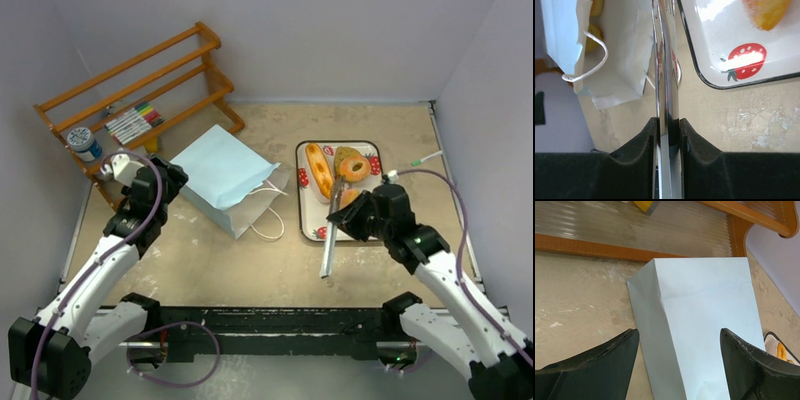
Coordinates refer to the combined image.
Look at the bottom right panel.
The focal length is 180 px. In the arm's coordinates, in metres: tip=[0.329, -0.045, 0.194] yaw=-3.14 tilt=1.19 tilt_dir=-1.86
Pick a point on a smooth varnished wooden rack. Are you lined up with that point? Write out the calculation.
Smooth varnished wooden rack: pixel (592, 246)
Spot straight below the gripper: (617, 339)
Offset right in the picture: about -0.058 m
Offset up in the picture: about 0.134 m
Picture right, in the arm's axes = (cos(yaw), sin(yaw)) = (cos(-3.14), sin(-3.14)) = (-1.000, -0.002)
Picture up, in the arm's axes = (-sin(yaw), cos(yaw)) = (0.002, -1.000)
Move = offset right * picture right + offset up * picture up = -0.058 * (-1.000, -0.002) + 0.134 * (0.002, -1.000) = (0.058, -0.134) m
Target = tip + move = (0.329, -0.045) + (0.058, -0.134) = (0.387, -0.179) m
Distance to move = sqrt(0.058^2 + (-0.134)^2) = 0.146 m
Lined up (within 0.02 m)? 0.146 >= 0.02, so no
